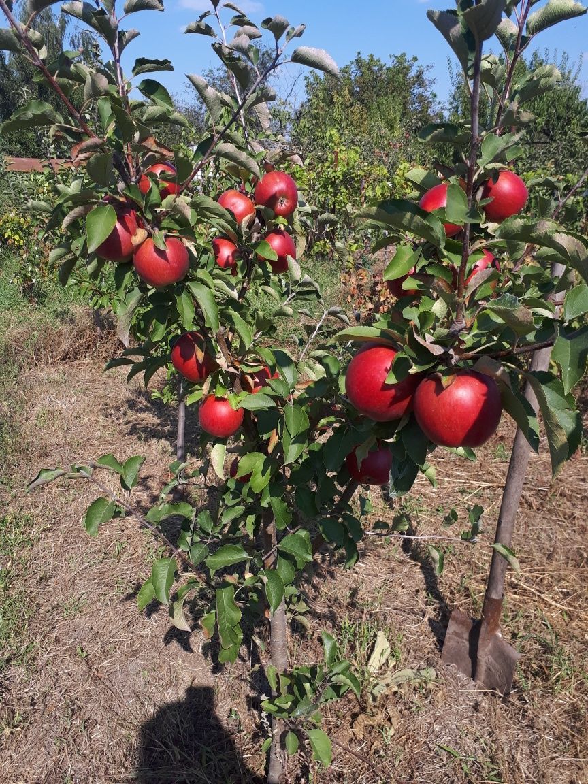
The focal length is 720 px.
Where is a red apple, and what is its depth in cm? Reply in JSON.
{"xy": [459, 409], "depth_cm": 67.4}
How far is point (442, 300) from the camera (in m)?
0.72
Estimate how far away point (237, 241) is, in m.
1.01
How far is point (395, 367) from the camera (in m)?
0.70
